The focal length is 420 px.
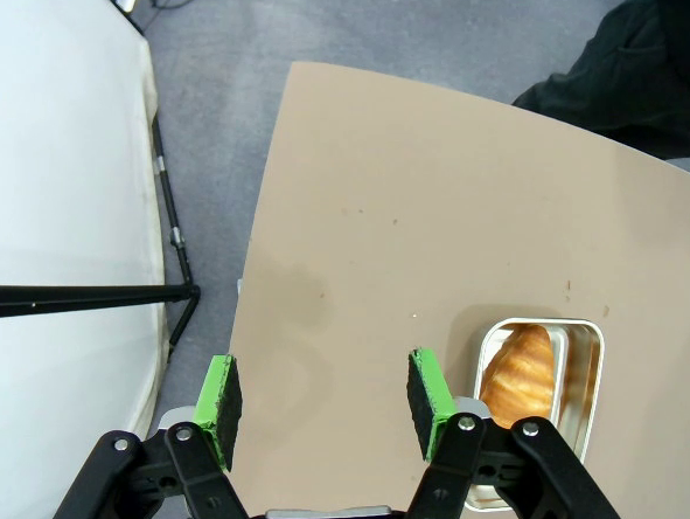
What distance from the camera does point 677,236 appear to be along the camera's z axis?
1.320 ft

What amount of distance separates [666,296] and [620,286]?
7.6cm

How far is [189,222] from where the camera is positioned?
5.118ft

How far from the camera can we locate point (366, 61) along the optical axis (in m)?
1.608

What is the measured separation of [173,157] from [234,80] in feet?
1.328

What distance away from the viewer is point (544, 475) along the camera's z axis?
8.0cm

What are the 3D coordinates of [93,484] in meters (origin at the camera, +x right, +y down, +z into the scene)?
(-0.056, 0.050, 0.074)

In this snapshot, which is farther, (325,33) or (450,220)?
(325,33)

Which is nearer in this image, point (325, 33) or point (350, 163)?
point (350, 163)

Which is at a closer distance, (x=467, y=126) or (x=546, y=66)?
(x=467, y=126)

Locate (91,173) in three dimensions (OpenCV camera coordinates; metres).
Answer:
(-0.774, -0.263, 1.120)

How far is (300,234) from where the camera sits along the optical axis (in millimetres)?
400

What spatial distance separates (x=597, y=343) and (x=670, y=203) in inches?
9.33

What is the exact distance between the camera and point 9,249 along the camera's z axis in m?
0.718

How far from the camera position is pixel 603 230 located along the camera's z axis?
0.402 m

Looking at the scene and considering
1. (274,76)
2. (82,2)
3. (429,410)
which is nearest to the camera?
(429,410)

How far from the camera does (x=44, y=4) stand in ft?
2.656

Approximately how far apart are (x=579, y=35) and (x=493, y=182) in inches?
73.04

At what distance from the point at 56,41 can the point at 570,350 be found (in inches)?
53.97

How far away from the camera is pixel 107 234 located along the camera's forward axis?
119.6cm

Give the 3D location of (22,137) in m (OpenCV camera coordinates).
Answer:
(-0.768, -0.293, 0.776)

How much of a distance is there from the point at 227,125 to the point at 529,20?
1.449 meters

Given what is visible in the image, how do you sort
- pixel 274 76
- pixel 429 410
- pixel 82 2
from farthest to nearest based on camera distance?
1. pixel 274 76
2. pixel 82 2
3. pixel 429 410
